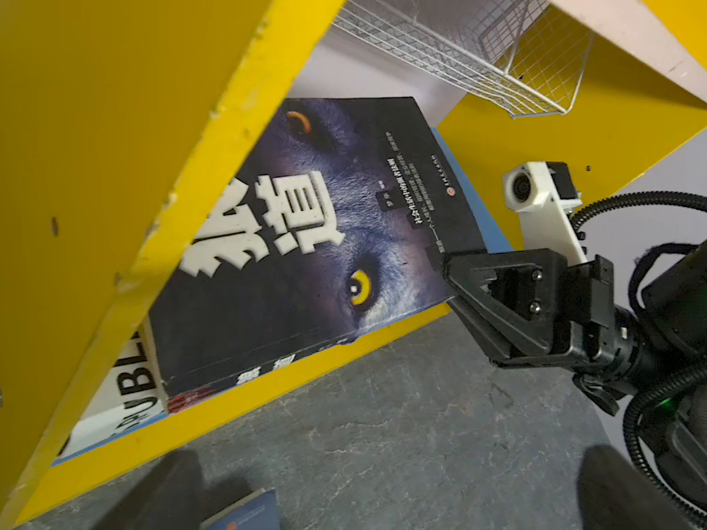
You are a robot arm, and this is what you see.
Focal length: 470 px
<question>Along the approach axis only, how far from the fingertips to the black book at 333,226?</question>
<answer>17.8 centimetres</answer>
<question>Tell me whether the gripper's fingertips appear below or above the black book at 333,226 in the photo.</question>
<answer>Below</answer>
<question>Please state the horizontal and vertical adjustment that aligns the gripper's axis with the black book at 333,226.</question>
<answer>Left: 2.4 centimetres / down: 4.2 centimetres</answer>
